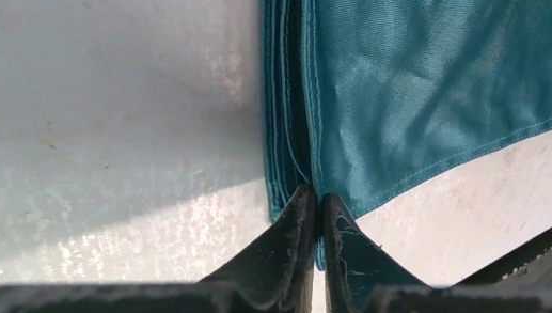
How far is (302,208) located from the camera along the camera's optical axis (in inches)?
4.85

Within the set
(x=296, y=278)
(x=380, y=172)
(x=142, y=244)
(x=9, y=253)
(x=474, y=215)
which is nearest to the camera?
(x=296, y=278)

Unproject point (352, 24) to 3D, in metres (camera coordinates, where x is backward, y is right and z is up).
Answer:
(-0.137, 0.024, 0.040)

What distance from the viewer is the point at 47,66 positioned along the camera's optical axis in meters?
0.10

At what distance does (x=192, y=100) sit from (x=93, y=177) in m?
0.03

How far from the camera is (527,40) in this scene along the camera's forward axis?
0.19m

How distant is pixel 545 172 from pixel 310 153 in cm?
21.3

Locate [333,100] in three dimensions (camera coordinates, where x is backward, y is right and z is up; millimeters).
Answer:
(-148, 19, 18)

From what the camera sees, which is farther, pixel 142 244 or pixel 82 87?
pixel 142 244

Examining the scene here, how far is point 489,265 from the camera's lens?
1.075 ft

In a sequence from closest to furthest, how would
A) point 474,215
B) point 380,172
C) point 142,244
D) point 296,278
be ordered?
point 296,278 → point 142,244 → point 380,172 → point 474,215

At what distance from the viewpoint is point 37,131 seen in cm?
11.0

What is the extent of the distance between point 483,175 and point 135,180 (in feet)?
0.61

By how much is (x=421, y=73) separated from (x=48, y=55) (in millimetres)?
119

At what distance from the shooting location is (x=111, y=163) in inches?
4.88

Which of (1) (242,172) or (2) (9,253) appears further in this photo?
(1) (242,172)

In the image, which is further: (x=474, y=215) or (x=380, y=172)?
(x=474, y=215)

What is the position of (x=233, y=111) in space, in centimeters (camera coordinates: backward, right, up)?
(-13.4, -1.2, 1.3)

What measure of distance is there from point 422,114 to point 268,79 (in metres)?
0.07

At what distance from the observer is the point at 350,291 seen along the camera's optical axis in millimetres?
72

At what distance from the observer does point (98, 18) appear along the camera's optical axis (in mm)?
103

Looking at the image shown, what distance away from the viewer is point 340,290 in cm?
7.2

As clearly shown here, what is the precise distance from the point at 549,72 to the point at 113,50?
0.19 metres
